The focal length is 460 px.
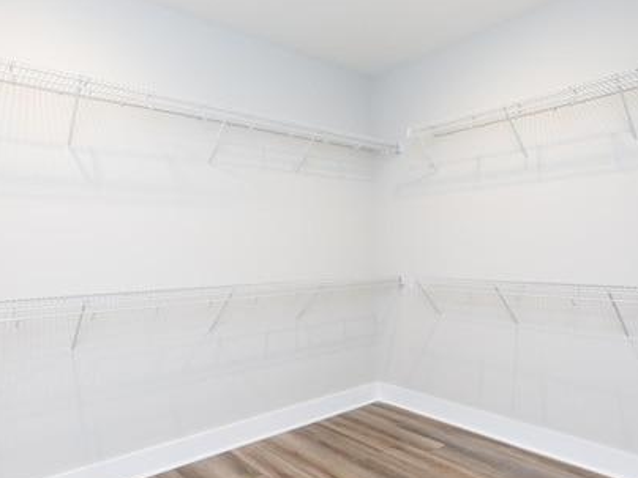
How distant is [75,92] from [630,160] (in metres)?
2.70

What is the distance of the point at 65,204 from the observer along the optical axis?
2.19 meters

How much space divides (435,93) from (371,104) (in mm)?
603

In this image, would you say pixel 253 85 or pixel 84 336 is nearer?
pixel 84 336

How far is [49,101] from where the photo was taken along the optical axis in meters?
2.16

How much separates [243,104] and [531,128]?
1.70 metres

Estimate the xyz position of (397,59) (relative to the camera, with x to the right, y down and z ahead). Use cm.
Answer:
(55, -126, 330)

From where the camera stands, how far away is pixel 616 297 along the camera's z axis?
2.28 m

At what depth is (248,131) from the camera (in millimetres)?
2865

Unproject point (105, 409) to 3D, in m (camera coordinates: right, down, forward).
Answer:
(-1.06, 0.85, 2.26)

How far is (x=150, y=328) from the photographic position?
243 centimetres

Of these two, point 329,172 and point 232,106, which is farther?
point 329,172

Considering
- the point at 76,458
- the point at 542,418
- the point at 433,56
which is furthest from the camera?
the point at 433,56

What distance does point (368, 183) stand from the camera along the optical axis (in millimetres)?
3569

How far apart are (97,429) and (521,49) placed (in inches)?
121

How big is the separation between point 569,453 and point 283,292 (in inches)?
72.5

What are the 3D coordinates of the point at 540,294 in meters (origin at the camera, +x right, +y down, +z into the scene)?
(1.25, 0.32, 2.59)

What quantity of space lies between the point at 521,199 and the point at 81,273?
94.2 inches

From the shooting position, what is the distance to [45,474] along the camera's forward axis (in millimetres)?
2071

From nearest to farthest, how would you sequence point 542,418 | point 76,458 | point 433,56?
point 76,458
point 542,418
point 433,56

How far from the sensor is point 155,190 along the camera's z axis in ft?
8.11

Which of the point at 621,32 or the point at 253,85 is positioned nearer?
the point at 621,32

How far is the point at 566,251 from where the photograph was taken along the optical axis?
2477mm
